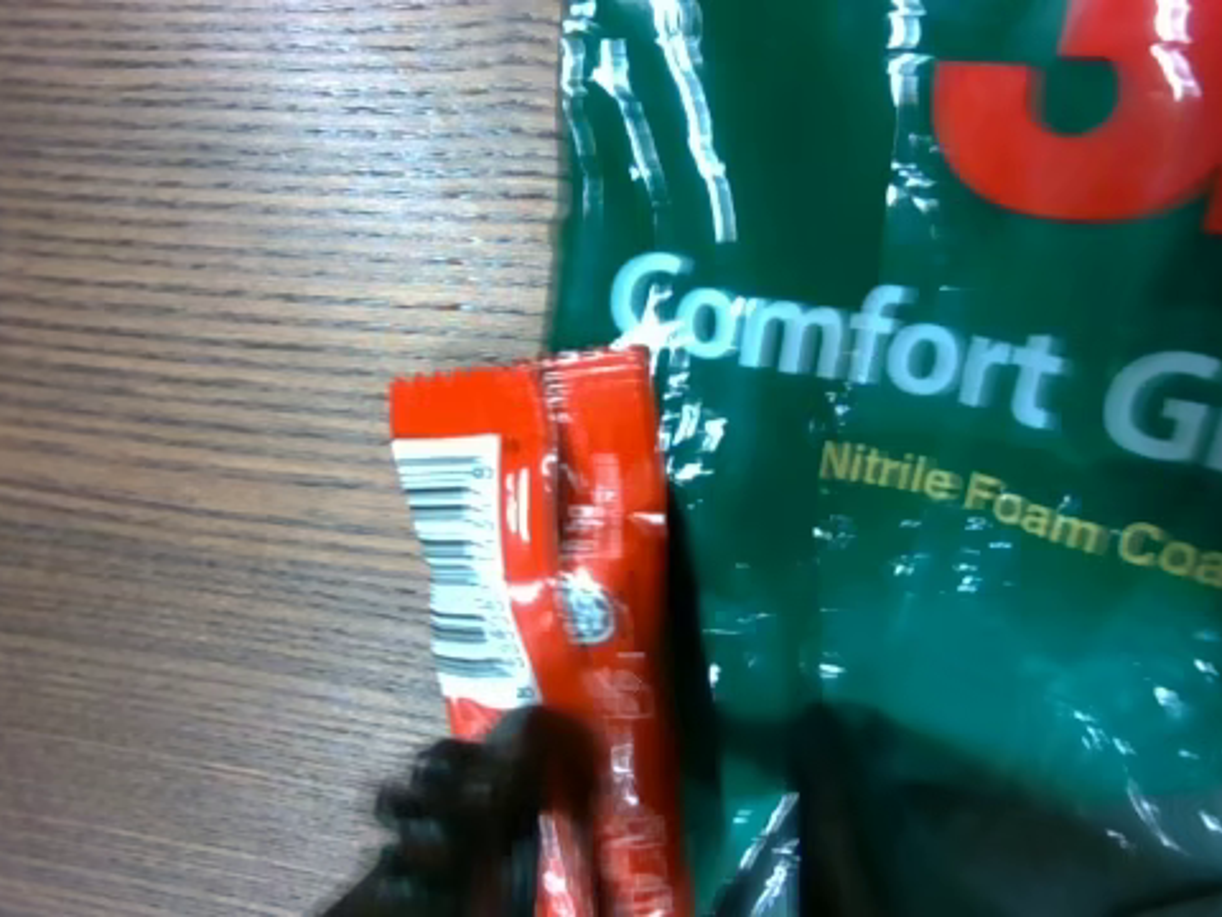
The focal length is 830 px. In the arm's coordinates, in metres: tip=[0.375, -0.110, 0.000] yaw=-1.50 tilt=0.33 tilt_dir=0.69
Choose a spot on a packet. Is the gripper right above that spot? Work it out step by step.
Packet: at (525, 447)
Where the gripper would land: (670, 753)
Offset right in the picture ~ -0.015 m
Offset up in the picture ~ 0.036 m
Picture right, in the arm's axes = (cos(yaw), sin(yaw)) = (cos(-1.50), sin(-1.50)) = (0.071, -0.997)
Picture up, in the arm's axes = (-sin(yaw), cos(yaw)) = (0.997, 0.071)
Move = offset right * picture right + offset up * picture up = -0.015 * (0.071, -0.997) + 0.036 * (0.997, 0.071) = (0.035, 0.018) m
Goal = tip + move = (0.375, -0.110) + (0.035, 0.018) = (0.410, -0.092) m
Distance to move = sqrt(0.035**2 + 0.018**2) = 0.039 m
Lined up (within 0.02 m)? 0.039 >= 0.02, so no
